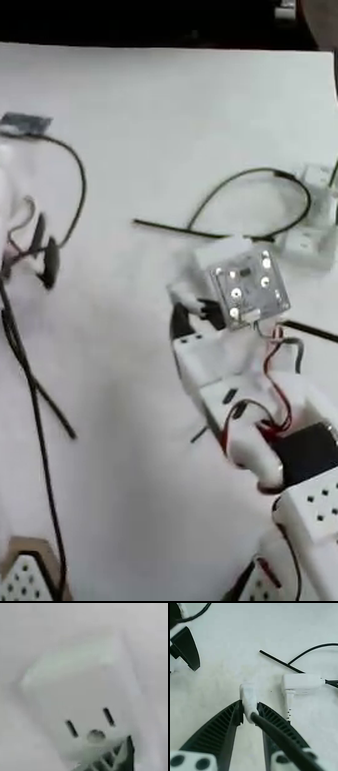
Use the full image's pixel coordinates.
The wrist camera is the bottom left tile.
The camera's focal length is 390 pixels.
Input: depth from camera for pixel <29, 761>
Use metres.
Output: 0.139 m.
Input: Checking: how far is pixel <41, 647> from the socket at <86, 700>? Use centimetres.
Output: 2.1 cm.
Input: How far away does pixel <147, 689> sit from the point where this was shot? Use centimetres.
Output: 11.7 cm.
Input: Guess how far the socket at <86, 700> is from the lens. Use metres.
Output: 0.122 m.
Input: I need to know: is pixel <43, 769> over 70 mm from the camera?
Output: Yep.
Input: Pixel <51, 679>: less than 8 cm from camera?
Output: Nope.
